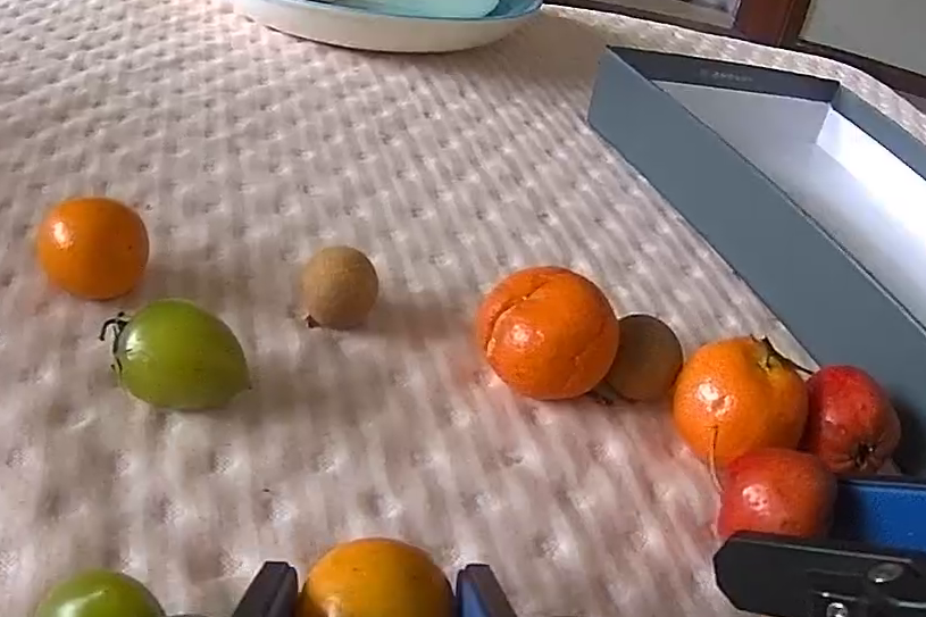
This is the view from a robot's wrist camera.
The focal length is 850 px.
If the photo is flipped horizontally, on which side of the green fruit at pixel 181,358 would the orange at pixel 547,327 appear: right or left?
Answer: left
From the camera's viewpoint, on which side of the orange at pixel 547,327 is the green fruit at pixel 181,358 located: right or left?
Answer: left
